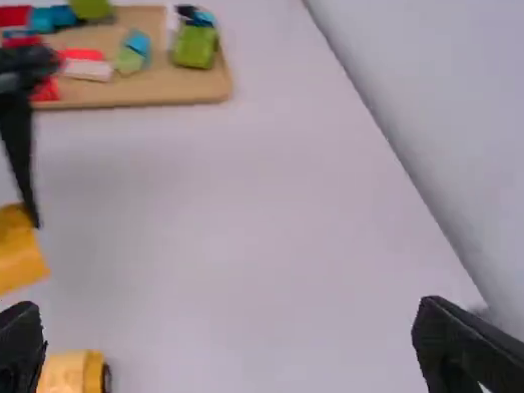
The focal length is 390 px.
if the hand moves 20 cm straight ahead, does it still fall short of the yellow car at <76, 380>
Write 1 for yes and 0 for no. 0
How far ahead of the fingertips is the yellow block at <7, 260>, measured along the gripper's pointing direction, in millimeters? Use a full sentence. Along the gripper's pointing direction, the yellow block at <7, 260> lies ahead of the fingertips by 94 mm.
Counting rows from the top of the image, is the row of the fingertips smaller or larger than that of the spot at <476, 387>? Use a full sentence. The row number is smaller for the fingertips.
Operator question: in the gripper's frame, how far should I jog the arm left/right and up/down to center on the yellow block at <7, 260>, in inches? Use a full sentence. The in-plane displacement from the gripper axis to the yellow block at <7, 260> amounts to 4.6 in to the left and 2.2 in down.
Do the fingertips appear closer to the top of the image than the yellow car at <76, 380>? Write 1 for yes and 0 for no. 1.
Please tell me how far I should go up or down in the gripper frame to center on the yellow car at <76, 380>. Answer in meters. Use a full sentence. The gripper's vertical error to the yellow car at <76, 380>, expressed in its own frame, is 0.177 m down.
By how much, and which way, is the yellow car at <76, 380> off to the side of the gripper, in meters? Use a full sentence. Relative to the jaws, the side-to-side position of the yellow car at <76, 380> is 0.108 m to the left.
